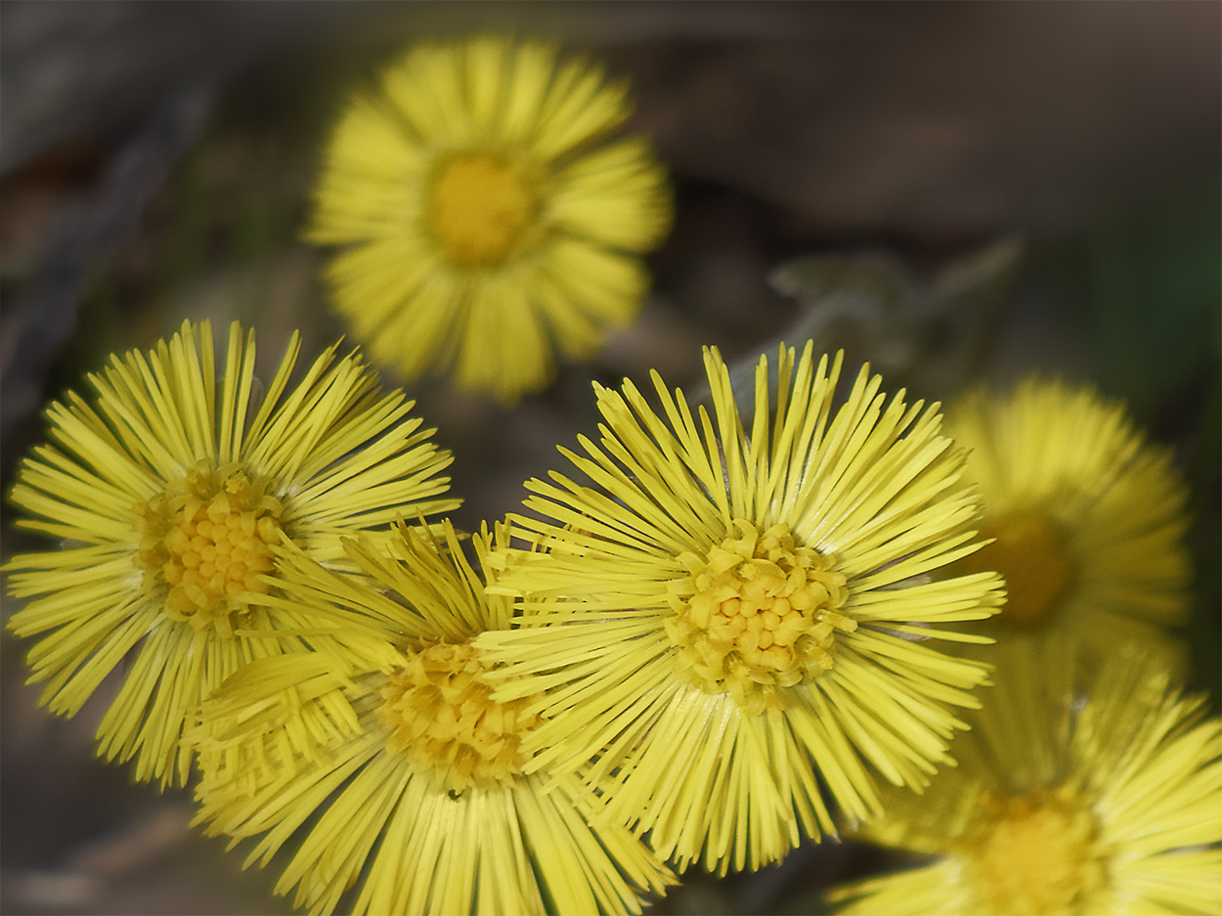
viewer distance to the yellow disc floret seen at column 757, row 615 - 0.06 m
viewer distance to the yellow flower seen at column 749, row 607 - 0.06 m
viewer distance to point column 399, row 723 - 0.07 m
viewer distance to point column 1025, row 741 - 0.08 m
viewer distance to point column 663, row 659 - 0.07 m
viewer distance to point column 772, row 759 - 0.06 m
